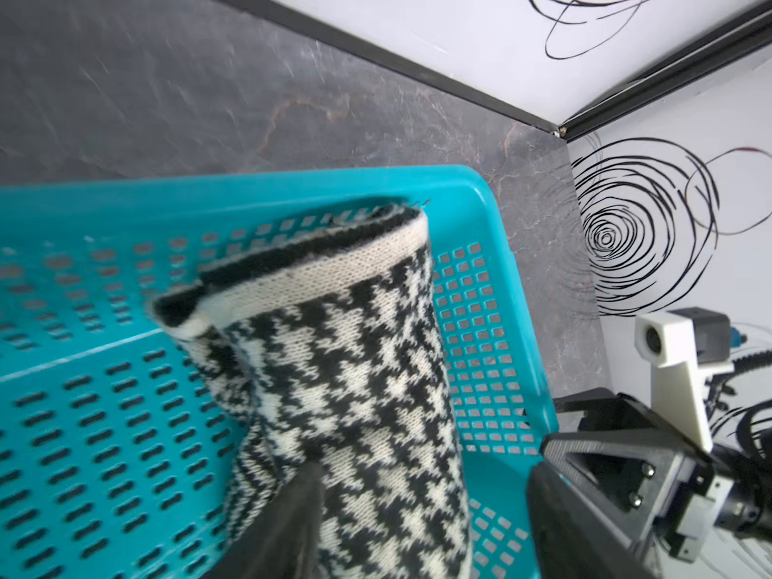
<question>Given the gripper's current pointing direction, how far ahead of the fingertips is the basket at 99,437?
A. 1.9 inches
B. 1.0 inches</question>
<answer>A</answer>
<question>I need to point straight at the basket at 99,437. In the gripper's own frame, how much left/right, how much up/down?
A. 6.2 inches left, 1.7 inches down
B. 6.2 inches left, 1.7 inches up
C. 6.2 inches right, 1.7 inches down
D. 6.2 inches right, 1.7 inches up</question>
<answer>A</answer>
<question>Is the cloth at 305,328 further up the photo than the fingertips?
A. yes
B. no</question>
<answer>A</answer>
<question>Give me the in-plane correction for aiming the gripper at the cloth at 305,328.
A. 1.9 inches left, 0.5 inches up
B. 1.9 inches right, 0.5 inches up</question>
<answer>A</answer>
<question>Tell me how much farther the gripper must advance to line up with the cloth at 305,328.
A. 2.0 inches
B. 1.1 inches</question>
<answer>A</answer>
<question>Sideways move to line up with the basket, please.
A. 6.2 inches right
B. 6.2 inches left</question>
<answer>B</answer>
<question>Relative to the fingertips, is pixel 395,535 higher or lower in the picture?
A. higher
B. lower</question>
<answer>B</answer>
